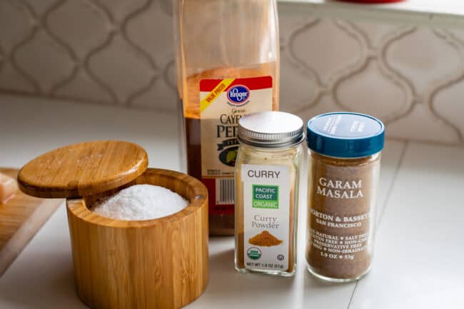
[request] Give me the depth of the glass spice jar located at <342, 193>.
[reply] 70.1 centimetres
[request] Can you tell how far the wooden lid located at <82, 169> is from the camera?
[reply] 71.9 centimetres
[request] In this image, is the blue jar lid located at <345, 135> over 30 centimetres away from the camera?
[reply] yes
[request] depth from camera for the jar label located at <225, 129>
[reply] 76.0 centimetres
[request] which is deeper point <196, 144> or point <151, 133>
[reply] point <151, 133>
